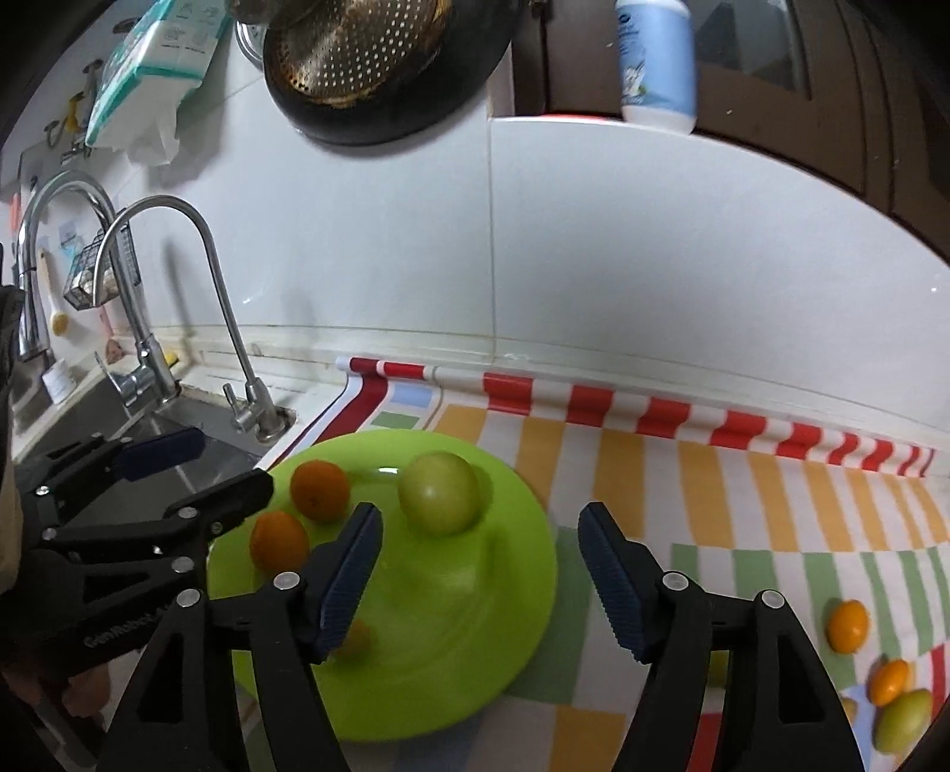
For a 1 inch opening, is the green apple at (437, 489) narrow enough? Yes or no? no
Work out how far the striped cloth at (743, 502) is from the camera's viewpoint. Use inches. about 8.8 inches
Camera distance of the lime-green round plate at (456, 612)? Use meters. about 0.176 meters
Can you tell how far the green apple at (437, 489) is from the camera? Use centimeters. about 20.5 centimeters
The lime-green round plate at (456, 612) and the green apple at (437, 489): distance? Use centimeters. about 7.1 centimeters
